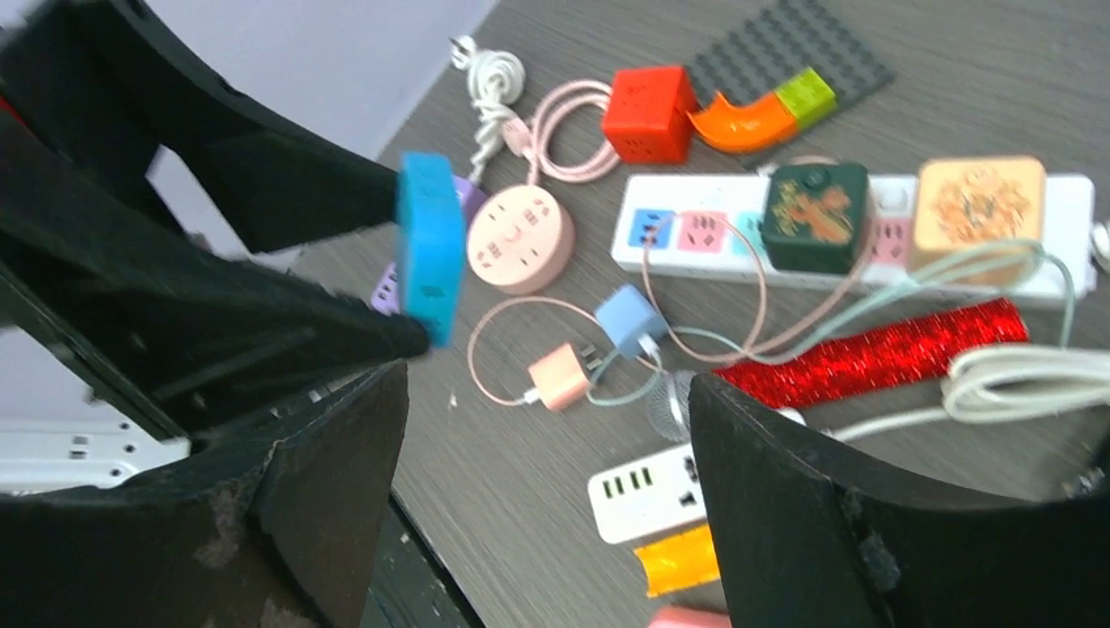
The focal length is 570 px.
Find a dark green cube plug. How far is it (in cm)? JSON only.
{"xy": [814, 215], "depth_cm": 34.2}
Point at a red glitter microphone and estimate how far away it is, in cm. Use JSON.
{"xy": [895, 356], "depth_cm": 34.8}
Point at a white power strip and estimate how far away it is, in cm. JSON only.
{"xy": [645, 493], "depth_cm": 39.8}
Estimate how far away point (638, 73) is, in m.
0.474
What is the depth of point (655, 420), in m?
0.401
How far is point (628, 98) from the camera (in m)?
0.471
